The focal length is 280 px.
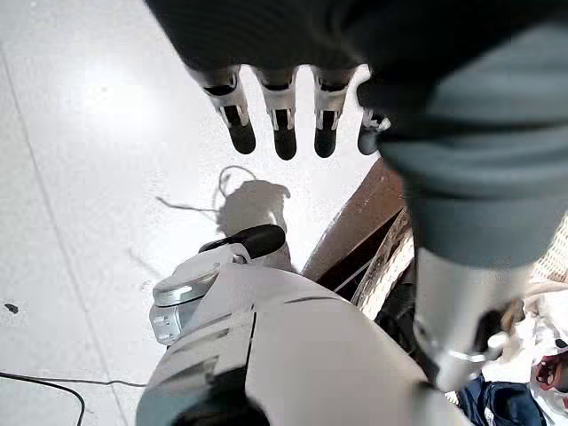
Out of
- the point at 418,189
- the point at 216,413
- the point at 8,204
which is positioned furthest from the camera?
the point at 8,204

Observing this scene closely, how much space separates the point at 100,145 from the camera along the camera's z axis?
0.532 m

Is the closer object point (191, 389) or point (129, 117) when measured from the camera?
point (191, 389)

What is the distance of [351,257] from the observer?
58.9cm

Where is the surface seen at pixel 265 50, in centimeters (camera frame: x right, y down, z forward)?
(-0.6, -4.5, 7.0)

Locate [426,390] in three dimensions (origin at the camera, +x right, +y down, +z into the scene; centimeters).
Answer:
(4.6, 5.4, 9.4)

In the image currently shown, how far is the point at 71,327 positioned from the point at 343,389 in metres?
0.682

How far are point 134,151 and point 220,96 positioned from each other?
50.7cm

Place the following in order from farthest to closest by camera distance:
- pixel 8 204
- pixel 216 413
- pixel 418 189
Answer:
pixel 8 204
pixel 216 413
pixel 418 189

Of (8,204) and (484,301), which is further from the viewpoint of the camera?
(8,204)

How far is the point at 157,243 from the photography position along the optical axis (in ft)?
1.894

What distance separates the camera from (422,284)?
0.082 metres

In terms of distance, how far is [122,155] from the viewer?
21.31 inches

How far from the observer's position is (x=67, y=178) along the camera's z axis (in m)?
0.531

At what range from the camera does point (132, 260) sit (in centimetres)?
57.3

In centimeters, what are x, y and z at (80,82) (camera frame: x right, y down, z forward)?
(-38.6, -27.0, 51.1)

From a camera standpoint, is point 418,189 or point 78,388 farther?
point 78,388

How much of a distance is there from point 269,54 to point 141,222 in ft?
1.890

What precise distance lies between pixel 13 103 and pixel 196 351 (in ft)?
2.180

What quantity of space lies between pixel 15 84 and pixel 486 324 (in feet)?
2.452

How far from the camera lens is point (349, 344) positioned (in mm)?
105

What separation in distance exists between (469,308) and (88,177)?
64.7 cm

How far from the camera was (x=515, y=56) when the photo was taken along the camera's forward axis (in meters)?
0.042
